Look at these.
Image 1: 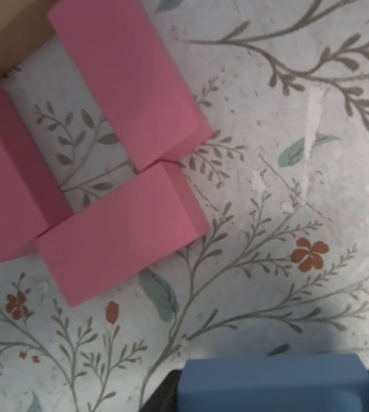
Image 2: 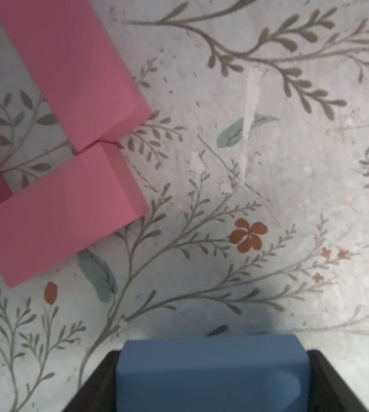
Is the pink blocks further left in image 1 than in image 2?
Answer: No.
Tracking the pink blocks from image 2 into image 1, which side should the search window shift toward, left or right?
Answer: Right.
